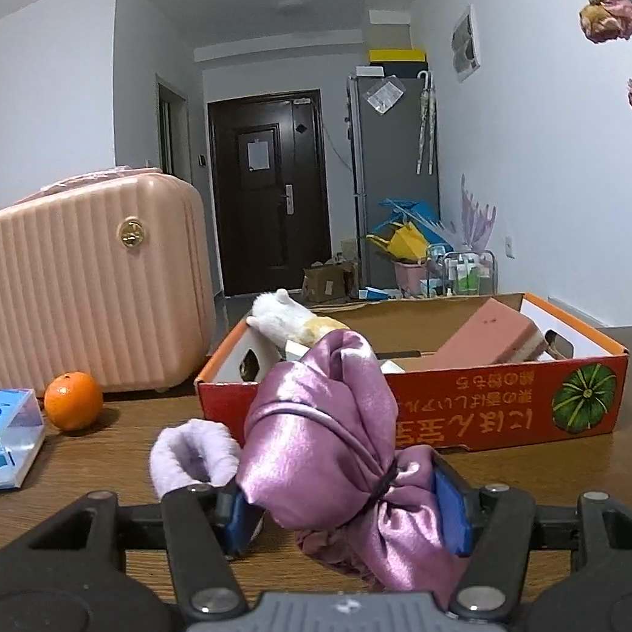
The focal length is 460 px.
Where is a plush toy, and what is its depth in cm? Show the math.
Pixel: (279, 318)
Edge pixels: (280, 348), (304, 307)
Span in the image = √((304 - 280)² + (348 - 307)²) = 48 px
Physical span ≈ 4.8 cm
Depth = focal length × physical span / span in the image = 460 × 4.8 / 48 = 46.0 cm
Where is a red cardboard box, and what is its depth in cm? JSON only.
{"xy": [499, 406], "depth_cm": 31.8}
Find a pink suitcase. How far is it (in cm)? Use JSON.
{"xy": [90, 277], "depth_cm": 41.3}
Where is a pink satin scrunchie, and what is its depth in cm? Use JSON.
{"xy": [320, 425], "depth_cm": 12.7}
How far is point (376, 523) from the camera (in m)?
0.12
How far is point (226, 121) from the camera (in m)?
4.20
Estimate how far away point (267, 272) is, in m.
4.78
